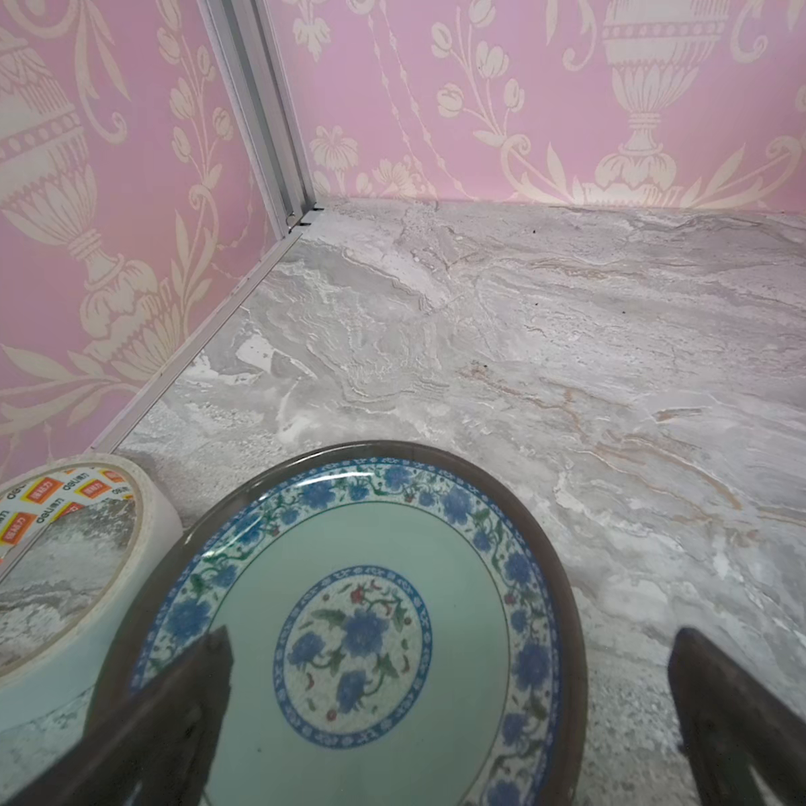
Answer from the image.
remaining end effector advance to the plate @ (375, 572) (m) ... 0.066
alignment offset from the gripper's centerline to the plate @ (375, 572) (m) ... 0.027 to the left / 0.047 down
